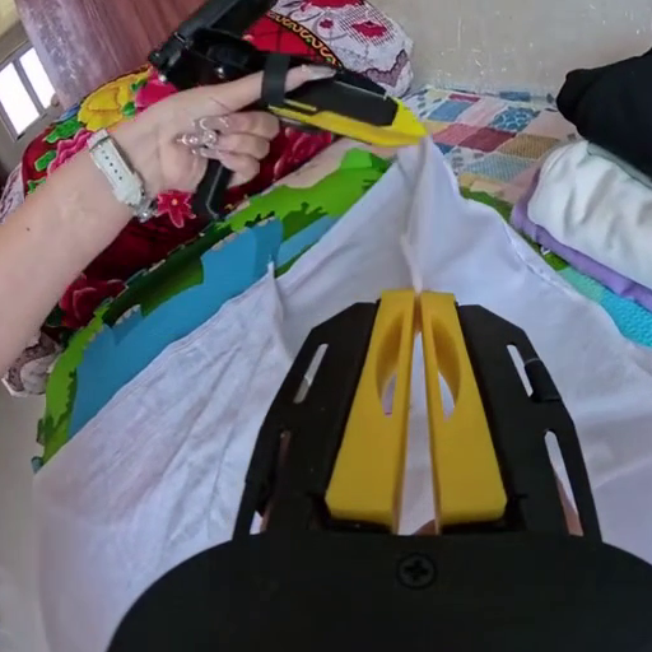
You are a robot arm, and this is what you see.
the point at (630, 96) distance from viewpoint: 21.5 cm
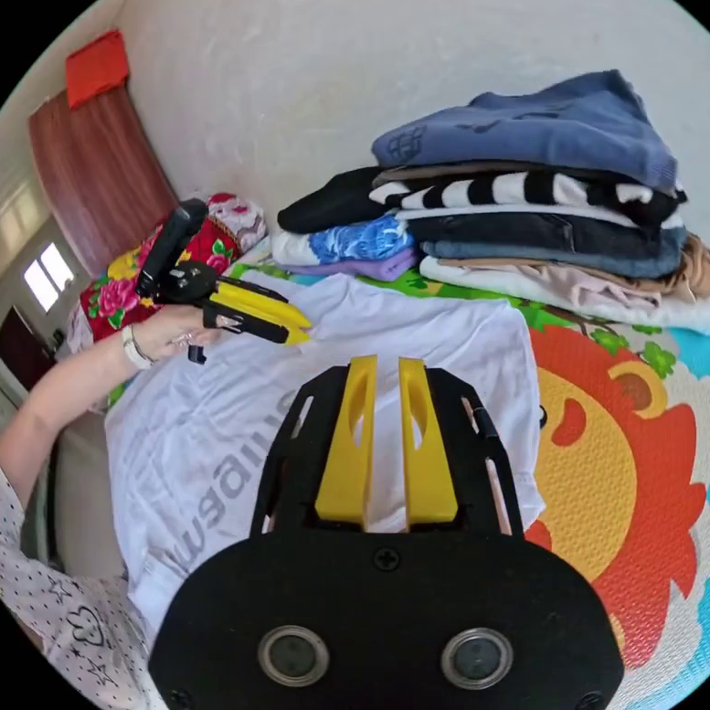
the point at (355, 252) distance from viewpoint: 59.6 cm
